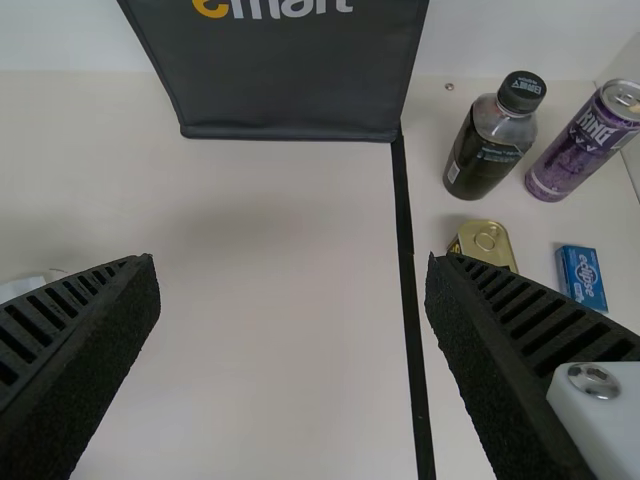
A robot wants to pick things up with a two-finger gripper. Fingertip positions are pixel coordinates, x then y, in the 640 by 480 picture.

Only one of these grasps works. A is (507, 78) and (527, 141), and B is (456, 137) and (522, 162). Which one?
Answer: A

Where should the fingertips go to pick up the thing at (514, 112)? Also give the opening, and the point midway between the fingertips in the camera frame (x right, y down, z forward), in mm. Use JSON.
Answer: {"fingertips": [[470, 92], [549, 130]], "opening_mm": 87, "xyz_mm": [191, -131, 396]}

